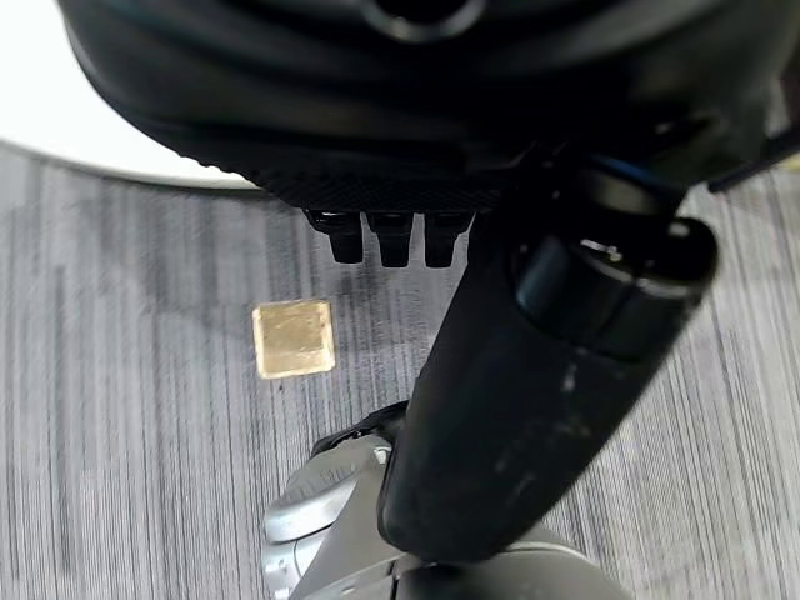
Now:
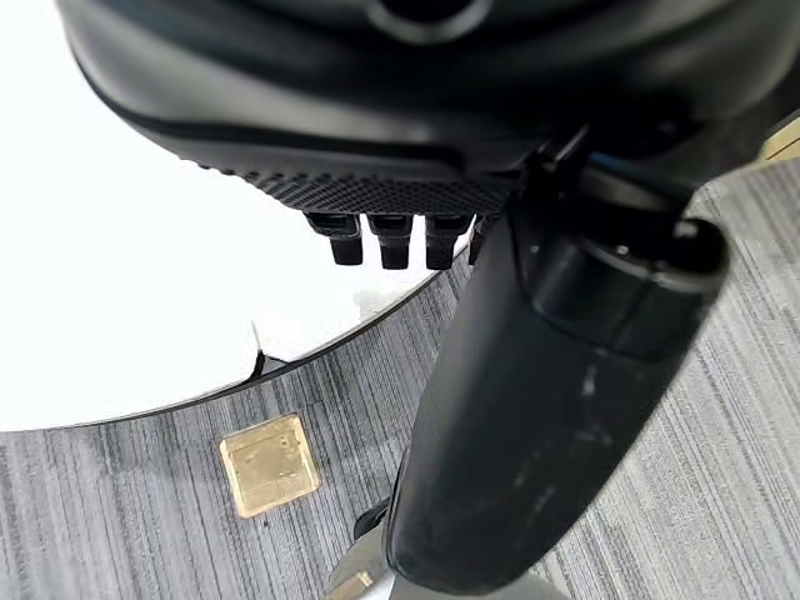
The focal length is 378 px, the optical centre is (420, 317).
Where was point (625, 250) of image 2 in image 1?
on the gripper
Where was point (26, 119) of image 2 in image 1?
out of view
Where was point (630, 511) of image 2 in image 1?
[616, 465]
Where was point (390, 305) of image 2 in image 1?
hidden
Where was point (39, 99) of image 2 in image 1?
out of view
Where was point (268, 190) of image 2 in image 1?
on the gripper
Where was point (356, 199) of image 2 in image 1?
on the gripper
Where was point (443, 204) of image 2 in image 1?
on the gripper
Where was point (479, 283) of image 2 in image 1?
on the gripper
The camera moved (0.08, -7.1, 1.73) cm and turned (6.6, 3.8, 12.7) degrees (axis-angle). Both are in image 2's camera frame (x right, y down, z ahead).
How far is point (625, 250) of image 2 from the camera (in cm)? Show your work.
Match in image 1: it moves with the camera, so can't triangulate
Depth by eye ≈ 4.5 cm
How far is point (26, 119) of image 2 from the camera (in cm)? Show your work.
Match in image 1: out of view, so can't triangulate
Depth by eye ≈ 25.4 cm
